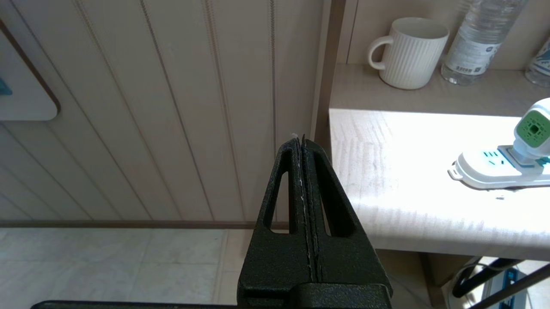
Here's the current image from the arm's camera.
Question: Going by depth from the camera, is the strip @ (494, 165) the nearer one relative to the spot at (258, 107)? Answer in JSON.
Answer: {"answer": true}

